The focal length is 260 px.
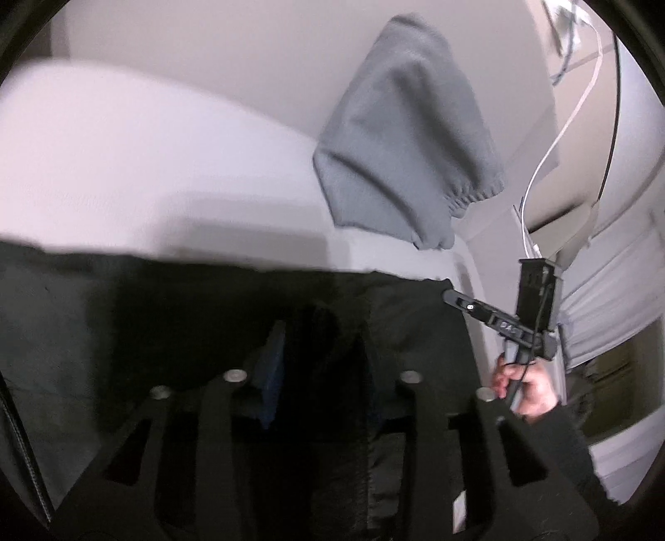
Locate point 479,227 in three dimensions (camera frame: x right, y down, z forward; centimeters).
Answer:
(44.3, -11.6, 64.8)

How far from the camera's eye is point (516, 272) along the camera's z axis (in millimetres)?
576

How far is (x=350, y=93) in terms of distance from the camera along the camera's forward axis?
0.700 feet

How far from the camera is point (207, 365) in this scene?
0.11 meters

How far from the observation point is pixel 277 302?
0.15 m

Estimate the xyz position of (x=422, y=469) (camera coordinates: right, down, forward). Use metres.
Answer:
(0.022, 0.046, 0.042)

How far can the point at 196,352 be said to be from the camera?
11.1 cm

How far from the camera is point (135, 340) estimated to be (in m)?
0.10

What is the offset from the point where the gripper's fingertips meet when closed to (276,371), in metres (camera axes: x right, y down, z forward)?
(-0.018, 0.002, -0.046)

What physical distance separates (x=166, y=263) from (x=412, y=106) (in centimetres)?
27.3

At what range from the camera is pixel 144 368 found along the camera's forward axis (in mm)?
91

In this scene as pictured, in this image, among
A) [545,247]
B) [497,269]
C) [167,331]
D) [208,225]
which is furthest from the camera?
[545,247]

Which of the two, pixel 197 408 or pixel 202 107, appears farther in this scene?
pixel 202 107

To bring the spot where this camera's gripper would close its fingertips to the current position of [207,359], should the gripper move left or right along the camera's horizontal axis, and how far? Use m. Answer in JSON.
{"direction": "left", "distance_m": 0.059}

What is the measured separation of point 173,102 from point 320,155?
15.9cm

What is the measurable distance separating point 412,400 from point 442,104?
290 mm

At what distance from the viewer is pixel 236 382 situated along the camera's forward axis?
0.231ft

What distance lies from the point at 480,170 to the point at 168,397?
1.302 ft

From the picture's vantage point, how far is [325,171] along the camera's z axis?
0.24 meters

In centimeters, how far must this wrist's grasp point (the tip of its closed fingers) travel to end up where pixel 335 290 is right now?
6.1

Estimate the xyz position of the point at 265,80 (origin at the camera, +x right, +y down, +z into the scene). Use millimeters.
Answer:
(-70, -211, 228)

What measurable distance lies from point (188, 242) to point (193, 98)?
0.528ft

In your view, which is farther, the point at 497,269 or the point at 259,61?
the point at 497,269

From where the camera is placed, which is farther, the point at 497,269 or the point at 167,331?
the point at 497,269

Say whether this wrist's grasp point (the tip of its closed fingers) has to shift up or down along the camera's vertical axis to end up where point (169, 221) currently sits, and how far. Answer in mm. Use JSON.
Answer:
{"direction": "up", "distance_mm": 63}

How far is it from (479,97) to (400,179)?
0.22 meters

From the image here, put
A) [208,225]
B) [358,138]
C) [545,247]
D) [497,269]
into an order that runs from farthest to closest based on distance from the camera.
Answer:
[545,247] → [497,269] → [358,138] → [208,225]
